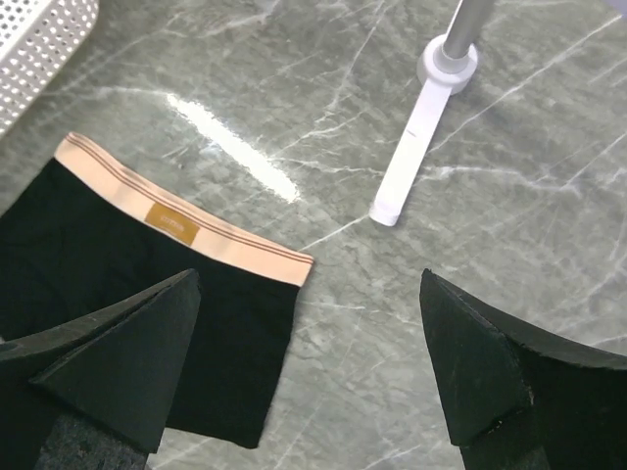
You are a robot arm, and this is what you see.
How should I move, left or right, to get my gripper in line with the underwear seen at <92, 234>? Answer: left
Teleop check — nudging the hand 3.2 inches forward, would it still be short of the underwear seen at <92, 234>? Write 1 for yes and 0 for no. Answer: 1
